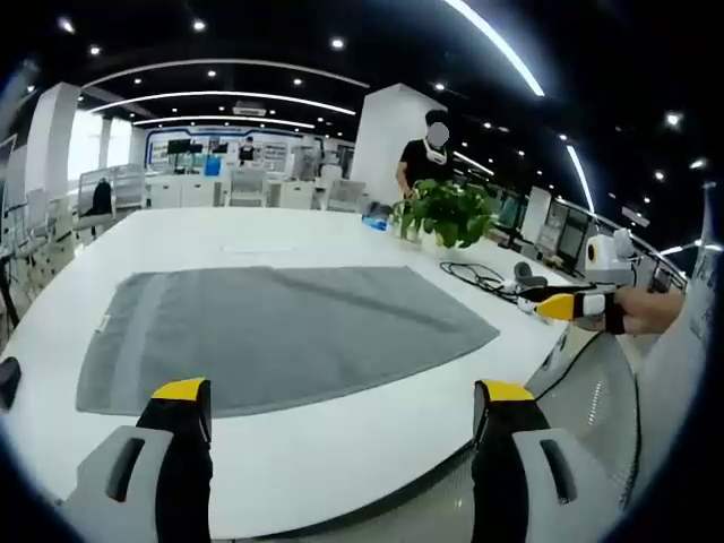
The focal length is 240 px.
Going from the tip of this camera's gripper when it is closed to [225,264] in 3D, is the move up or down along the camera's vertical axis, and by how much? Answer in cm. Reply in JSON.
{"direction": "up", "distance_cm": 7.6}

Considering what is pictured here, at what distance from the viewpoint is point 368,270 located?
1.984 ft

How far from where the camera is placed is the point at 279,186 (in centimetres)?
261.8

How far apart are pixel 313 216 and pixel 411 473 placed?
1058mm

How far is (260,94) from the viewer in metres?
3.768

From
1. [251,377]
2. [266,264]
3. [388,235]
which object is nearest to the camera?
[251,377]

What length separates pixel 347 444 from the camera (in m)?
0.193

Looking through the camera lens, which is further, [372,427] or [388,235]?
[388,235]

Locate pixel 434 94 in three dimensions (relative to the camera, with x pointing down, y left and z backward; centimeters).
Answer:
(-305.8, -138.6, -302.2)

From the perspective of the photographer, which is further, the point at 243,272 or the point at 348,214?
the point at 348,214

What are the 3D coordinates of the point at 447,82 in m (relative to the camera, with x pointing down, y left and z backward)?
(-2.947, -1.439, -2.547)

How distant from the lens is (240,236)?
66.6 centimetres

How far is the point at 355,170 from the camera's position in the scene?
3.848m

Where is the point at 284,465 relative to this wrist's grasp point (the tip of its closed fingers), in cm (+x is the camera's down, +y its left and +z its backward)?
(11.9, 5.8, -3.4)

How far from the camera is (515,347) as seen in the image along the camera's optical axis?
15.41 inches

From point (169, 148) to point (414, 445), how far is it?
6446 millimetres

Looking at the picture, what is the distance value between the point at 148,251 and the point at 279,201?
94.50 inches

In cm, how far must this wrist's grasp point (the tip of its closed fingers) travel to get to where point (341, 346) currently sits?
21.2

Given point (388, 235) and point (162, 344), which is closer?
point (162, 344)

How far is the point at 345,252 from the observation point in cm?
70.1

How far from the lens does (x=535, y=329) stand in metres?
0.473

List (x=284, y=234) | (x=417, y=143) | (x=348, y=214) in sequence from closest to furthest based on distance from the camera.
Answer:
(x=284, y=234) → (x=348, y=214) → (x=417, y=143)

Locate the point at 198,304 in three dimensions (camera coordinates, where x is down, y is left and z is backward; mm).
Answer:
(48, 255, -336)

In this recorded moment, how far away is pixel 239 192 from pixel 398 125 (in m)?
2.389

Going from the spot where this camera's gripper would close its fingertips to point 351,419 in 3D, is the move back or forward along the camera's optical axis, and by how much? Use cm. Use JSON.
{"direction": "forward", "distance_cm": 9.9}

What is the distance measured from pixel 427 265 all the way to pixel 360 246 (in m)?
0.228

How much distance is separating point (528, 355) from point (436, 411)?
284mm
